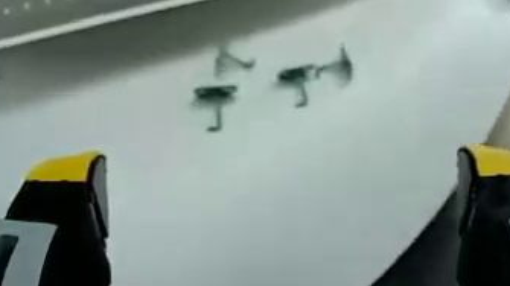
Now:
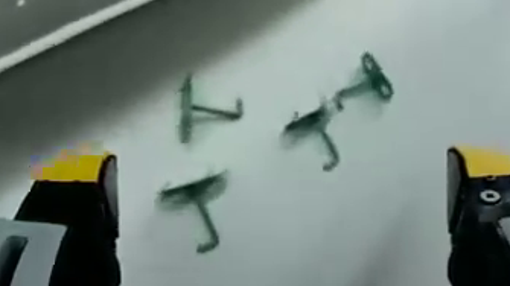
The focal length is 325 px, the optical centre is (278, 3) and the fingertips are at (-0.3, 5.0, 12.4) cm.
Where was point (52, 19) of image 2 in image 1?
[130, 0]
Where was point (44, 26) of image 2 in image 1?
[124, 4]
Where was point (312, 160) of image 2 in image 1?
[292, 99]
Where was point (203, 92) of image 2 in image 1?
[230, 51]
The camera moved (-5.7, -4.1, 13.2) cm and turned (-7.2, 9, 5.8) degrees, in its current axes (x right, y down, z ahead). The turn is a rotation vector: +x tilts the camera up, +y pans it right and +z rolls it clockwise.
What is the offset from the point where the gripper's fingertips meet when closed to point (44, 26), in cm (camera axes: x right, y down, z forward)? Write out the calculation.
Match in image 1: (124, 4)
Lens distortion: too large to triangulate
Depth ≈ 19.2 cm
Right of the camera ≈ -17.1 cm
Down from the camera ≈ 1.7 cm
Offset = (right, down, depth) - fingertips = (-17.1, 1.7, 19.2) - (-0.3, 5.0, 12.4) = (-16.8, -3.3, 6.8) cm
Between the fingers? no
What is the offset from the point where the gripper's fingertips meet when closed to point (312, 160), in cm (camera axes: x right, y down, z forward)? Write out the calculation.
Match in image 1: (292, 99)
Lens distortion: too large to triangulate
Depth ≈ 19.8 cm
Right of the camera ≈ 2.3 cm
Down from the camera ≈ 10.5 cm
Offset = (right, down, depth) - fingertips = (2.3, 10.5, 19.8) - (-0.3, 5.0, 12.4) = (2.6, 5.5, 7.4) cm
Between the fingers? no
